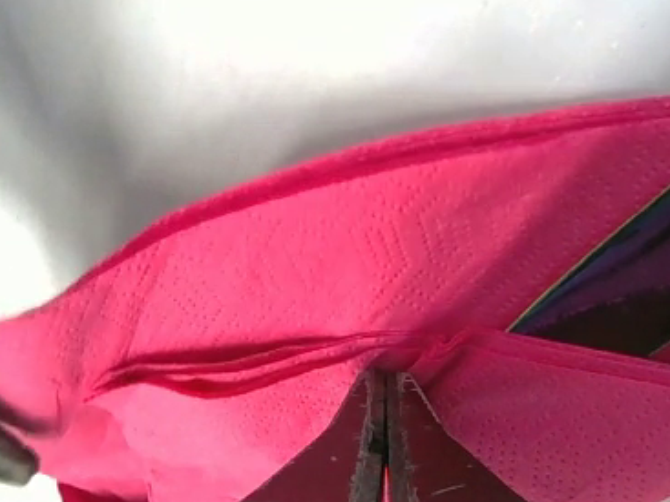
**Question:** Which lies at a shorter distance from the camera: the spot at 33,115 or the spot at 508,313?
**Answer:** Comparing the spot at 33,115 and the spot at 508,313, the smaller distance from the camera belongs to the spot at 508,313.

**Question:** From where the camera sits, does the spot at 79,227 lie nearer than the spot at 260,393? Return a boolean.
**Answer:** false

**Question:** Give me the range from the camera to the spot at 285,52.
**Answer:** The range from the camera to the spot at 285,52 is 137 millimeters.

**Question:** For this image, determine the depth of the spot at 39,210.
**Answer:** Seen from the camera, the spot at 39,210 lies at a depth of 191 millimeters.

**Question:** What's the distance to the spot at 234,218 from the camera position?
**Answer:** In camera coordinates, the spot at 234,218 has a depth of 134 millimeters.

